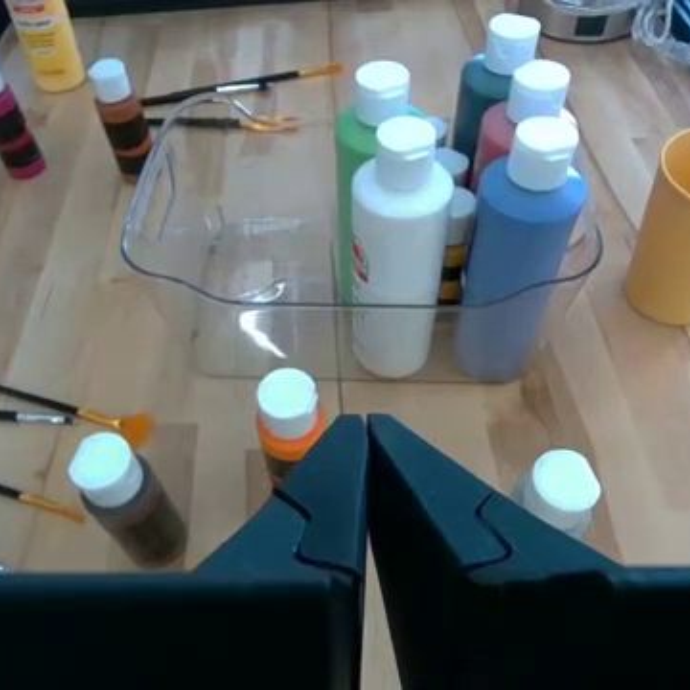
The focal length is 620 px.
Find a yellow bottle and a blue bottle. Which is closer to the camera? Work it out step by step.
Yellow bottle: at (54, 75), depth ≈ 60.8 cm
Blue bottle: at (531, 190), depth ≈ 28.0 cm
Depths: 28.0 < 60.8
Closer to the camera: blue bottle
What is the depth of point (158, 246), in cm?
45.3
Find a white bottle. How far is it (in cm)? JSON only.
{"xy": [403, 183], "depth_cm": 28.0}
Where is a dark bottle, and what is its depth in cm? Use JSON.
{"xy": [125, 499], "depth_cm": 26.7}
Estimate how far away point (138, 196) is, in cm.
36.0
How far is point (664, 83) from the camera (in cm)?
57.3
